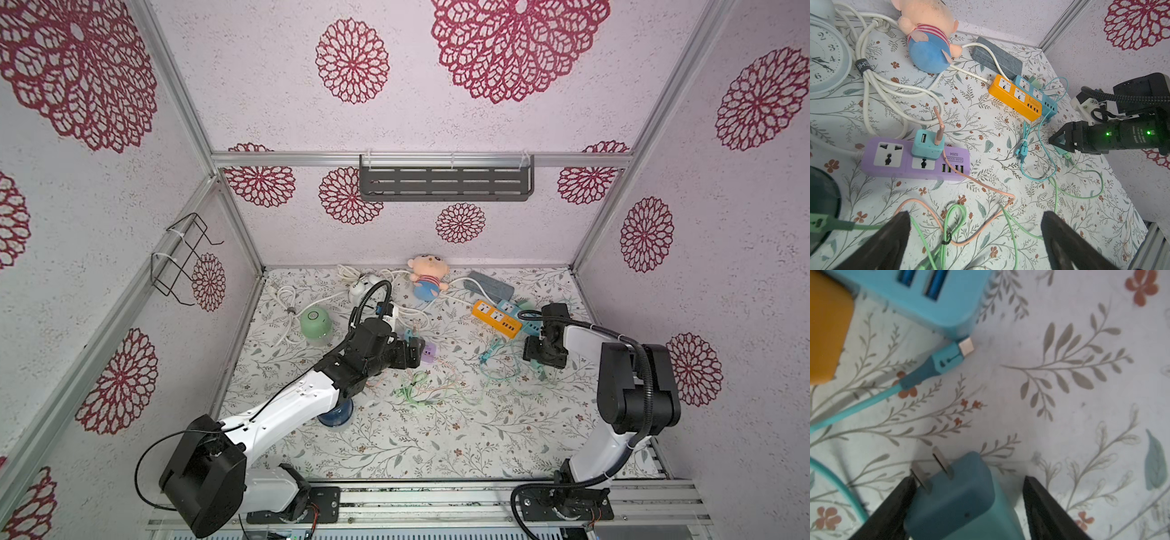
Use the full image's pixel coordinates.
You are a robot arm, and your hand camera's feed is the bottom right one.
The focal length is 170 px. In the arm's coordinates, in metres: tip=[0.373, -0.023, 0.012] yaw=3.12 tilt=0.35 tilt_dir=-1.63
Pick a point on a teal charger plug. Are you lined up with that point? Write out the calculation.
Teal charger plug: pixel (960, 507)
Going straight down, the gripper lands at: (971, 487)
Error right in the image ≈ -0.005 m
Error up in the image ≈ 0.007 m (measured in the arm's xy plane; from this camera angle, the point appears below the landing spot)
Image right, in the arm's axes = (cos(yaw), sin(yaw)) = (cos(3.12), sin(3.12)) = (-1.000, 0.022)
Image up, in the arm's axes = (-sin(yaw), cos(yaw)) = (-0.022, -1.000)
Move = error right · image right + error up · image up = -0.005 · (-1.000, 0.022) + 0.007 · (-0.022, -1.000) = (0.005, -0.007) m
Target = tip + move = (0.373, -0.023) + (0.005, -0.007) = (0.378, -0.030) m
Distance to move = √(0.005² + (-0.007)²) = 0.009 m
Lined up (within 0.02 m)? 0.009 < 0.02, so yes
